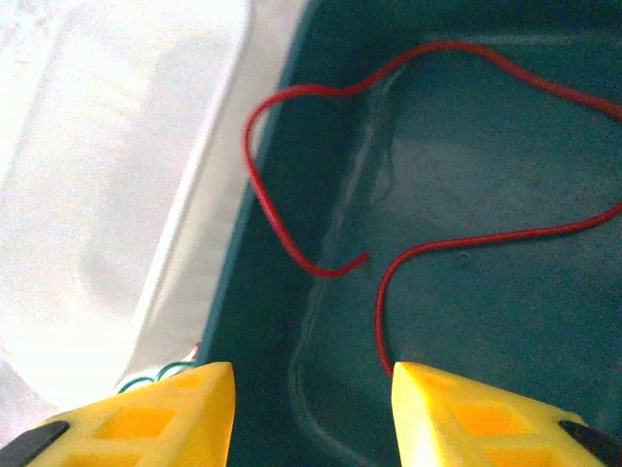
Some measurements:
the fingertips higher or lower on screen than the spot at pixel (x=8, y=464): higher
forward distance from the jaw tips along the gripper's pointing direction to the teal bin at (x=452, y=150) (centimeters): 11.8
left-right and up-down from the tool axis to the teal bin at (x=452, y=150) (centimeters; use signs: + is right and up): [+6.9, +3.0]
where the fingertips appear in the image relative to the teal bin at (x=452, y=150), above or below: below
